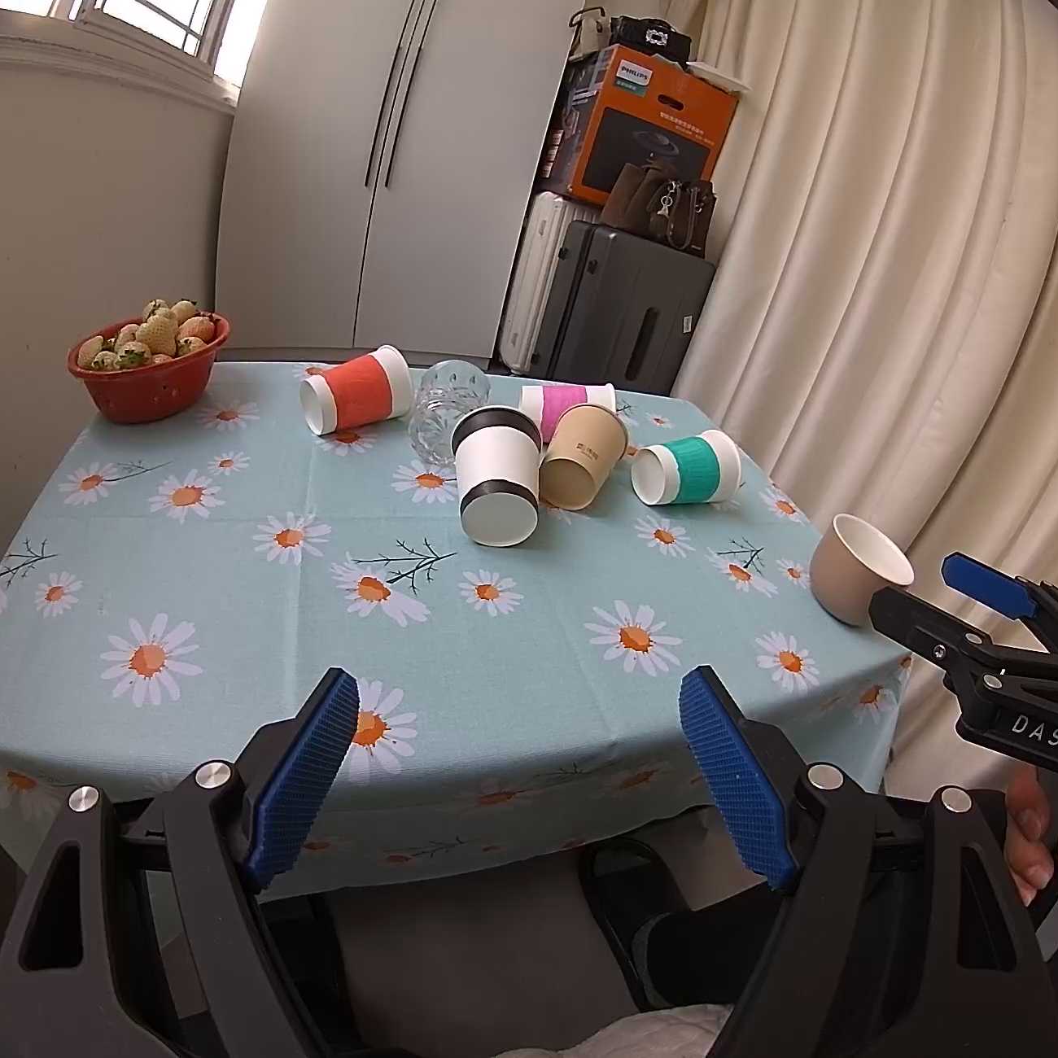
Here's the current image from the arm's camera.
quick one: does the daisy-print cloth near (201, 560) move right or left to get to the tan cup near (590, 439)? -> right
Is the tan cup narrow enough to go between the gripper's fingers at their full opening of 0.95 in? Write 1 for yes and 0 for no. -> 0
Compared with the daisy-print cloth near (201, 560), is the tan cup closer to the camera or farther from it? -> farther
